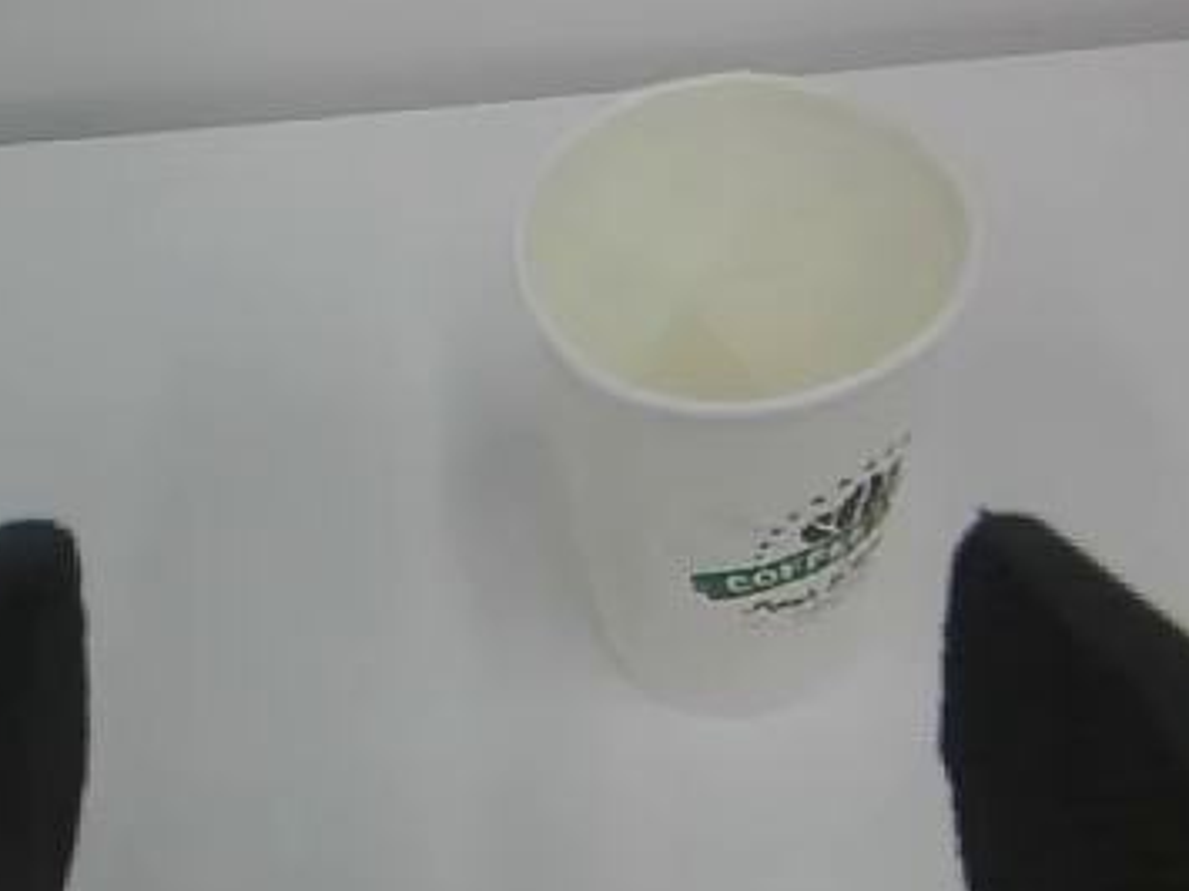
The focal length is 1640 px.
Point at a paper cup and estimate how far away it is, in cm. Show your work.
Pixel: (745, 252)
Endpoints: (623, 664), (795, 83)
Apparent size = sqrt((795 - 623)^2 + (664 - 83)^2) = 606 px
Real size ≈ 12.8 cm
Depth = focal length * real size / apparent size = 1640 * 12.8 / 606 = 34.6 cm
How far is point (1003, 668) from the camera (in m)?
0.106
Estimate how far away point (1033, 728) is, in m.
0.101
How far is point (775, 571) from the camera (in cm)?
30.6
